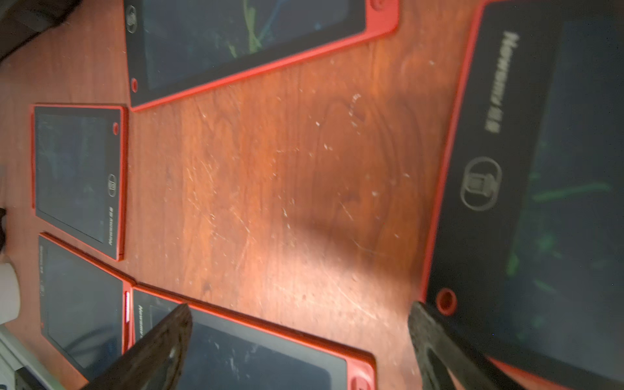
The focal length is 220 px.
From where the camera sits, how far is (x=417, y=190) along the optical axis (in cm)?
10.5

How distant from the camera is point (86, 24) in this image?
21.8 cm

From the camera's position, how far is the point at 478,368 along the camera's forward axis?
6.2cm

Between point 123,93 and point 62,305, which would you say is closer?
point 123,93

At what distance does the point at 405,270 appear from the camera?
0.357 ft

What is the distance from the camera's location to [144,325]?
198 mm

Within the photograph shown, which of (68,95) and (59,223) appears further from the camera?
(59,223)

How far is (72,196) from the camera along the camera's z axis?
0.807 ft

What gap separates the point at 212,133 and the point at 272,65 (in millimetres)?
61

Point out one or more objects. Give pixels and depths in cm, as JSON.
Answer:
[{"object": "red-framed writing tablet", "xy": [539, 202], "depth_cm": 8.6}]

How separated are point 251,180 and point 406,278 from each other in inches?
4.10

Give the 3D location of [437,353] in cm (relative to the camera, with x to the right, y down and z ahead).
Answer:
(4.8, 5.4, 7.8)

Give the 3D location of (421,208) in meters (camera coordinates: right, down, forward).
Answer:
(0.057, 0.007, 0.105)

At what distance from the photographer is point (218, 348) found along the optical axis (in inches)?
6.41

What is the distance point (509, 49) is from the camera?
0.088 meters

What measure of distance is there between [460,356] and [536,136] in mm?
82

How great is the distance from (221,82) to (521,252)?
0.182 meters

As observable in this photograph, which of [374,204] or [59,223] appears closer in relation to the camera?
[374,204]
